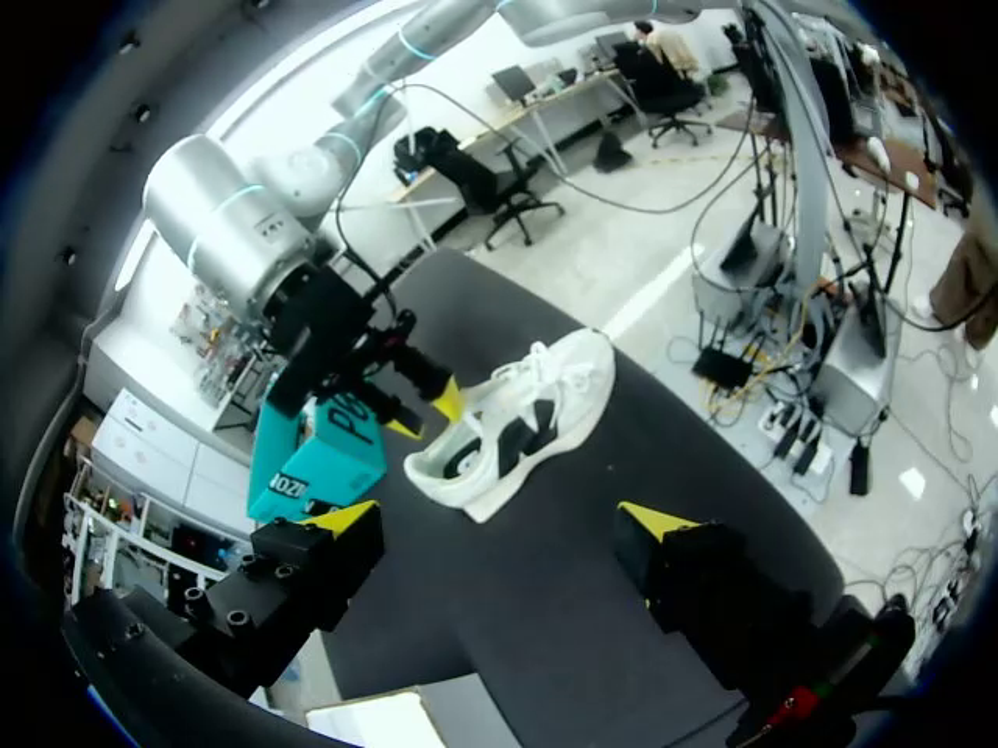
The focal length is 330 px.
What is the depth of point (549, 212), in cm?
232.4
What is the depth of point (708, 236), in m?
1.399
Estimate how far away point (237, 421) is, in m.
2.856
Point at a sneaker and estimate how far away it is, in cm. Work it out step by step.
Location: (523, 418)
Edge pixels: (426, 496), (610, 344)
Size in the image = sqrt((610 - 426)^2 + (496 - 344)^2) = 239 px
True size: about 28.3 cm
Distance = focal length * true size / size in the image = 330 * 28.3 / 239 = 39.1 cm
